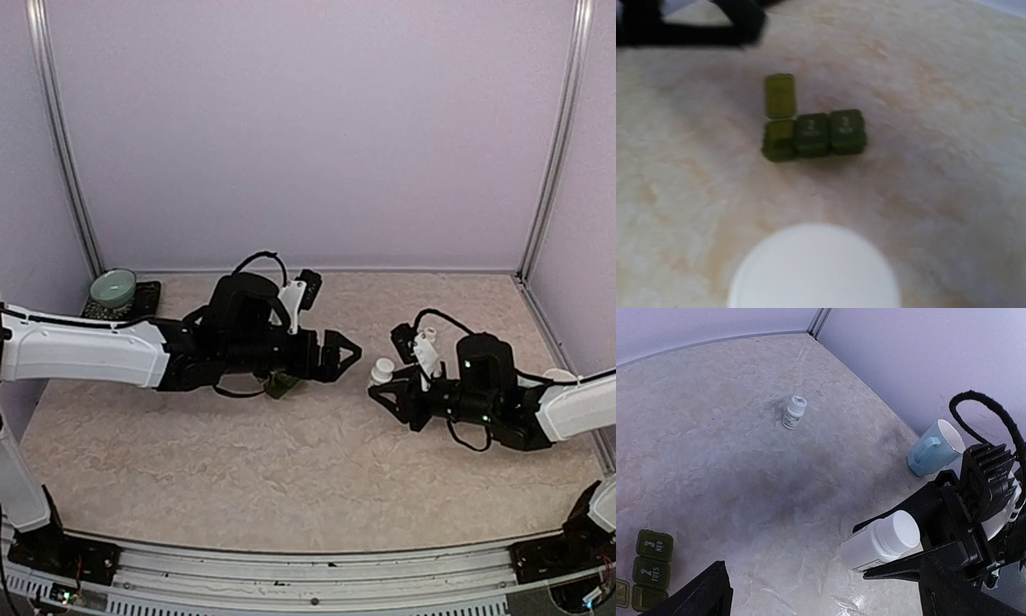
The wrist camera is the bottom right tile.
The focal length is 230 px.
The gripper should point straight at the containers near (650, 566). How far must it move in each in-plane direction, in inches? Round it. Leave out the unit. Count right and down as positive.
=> -7, 3
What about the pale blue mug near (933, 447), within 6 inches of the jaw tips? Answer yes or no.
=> No
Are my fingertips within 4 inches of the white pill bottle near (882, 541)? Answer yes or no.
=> Yes
